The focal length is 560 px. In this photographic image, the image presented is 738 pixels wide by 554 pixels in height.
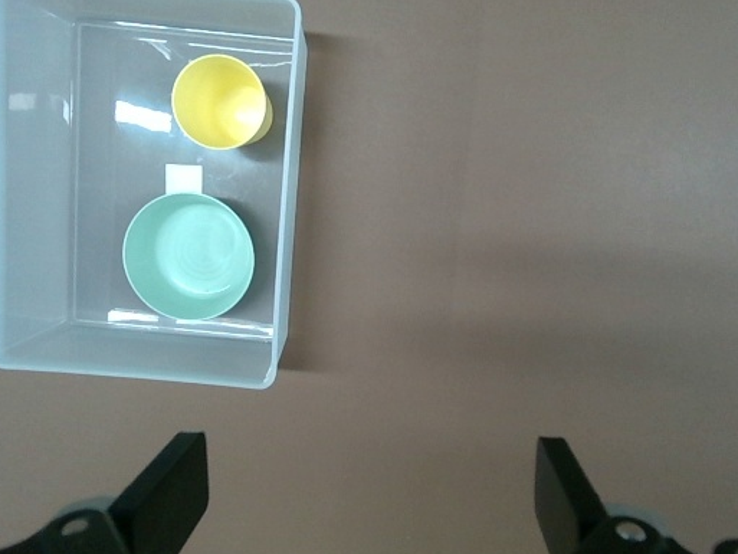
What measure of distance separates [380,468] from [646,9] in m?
0.539

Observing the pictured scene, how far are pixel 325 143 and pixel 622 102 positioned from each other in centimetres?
29.7

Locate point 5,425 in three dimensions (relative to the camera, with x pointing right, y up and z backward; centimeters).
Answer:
(-37.5, -15.3, -60.7)

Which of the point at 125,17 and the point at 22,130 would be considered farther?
the point at 125,17

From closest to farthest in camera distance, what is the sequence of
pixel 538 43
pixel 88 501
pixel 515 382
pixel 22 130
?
pixel 22 130
pixel 538 43
pixel 515 382
pixel 88 501

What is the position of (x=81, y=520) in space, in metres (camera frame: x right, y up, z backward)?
(-0.055, -0.046, -0.111)

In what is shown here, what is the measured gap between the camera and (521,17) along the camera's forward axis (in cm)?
52.1

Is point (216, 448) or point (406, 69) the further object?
point (216, 448)

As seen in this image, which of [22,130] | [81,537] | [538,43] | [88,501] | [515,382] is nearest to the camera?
[81,537]

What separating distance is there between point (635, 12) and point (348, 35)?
0.922 feet

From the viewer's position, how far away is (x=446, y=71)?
1.747ft

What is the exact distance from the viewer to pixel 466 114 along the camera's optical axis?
1.766ft

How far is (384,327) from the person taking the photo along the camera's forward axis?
1.889 feet

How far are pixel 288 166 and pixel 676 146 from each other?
1.263ft

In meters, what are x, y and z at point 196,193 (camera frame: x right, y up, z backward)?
(-0.158, 0.077, -0.523)

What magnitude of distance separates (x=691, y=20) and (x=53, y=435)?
77.3cm

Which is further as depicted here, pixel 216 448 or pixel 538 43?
pixel 216 448

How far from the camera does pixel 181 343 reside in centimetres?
56.7

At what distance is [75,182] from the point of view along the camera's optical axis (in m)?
0.565

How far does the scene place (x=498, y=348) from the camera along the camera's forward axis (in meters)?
0.575

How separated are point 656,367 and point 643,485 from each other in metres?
0.134

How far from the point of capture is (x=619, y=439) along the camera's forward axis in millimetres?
587

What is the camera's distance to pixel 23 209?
0.505m
